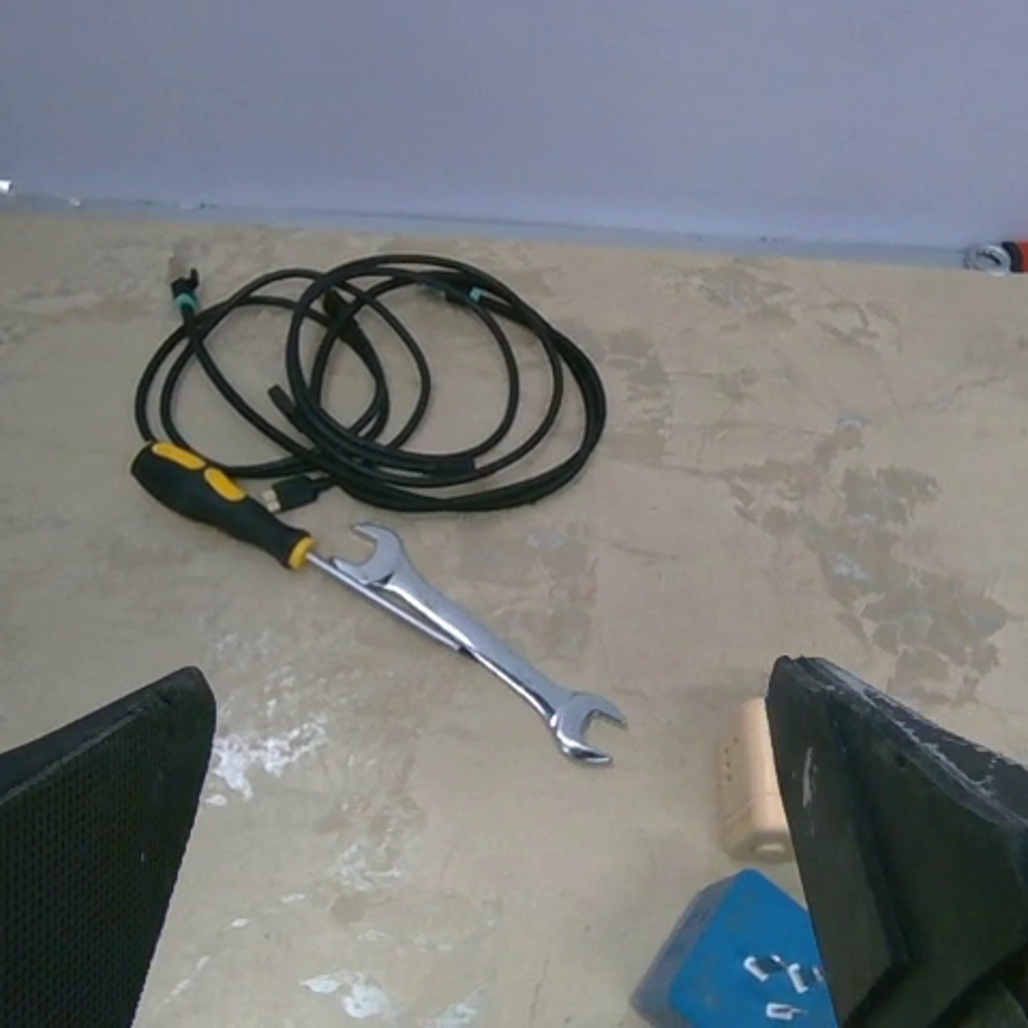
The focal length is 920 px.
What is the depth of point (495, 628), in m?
0.458
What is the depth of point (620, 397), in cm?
54.4
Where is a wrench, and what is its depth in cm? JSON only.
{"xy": [384, 572], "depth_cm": 46.1}
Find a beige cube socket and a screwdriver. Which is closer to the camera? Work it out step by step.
Beige cube socket: pixel (757, 834), depth ≈ 37.3 cm
Screwdriver: pixel (176, 476), depth ≈ 45.2 cm
Depths: 37.3 < 45.2
Closer to the camera: beige cube socket
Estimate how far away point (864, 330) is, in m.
0.595
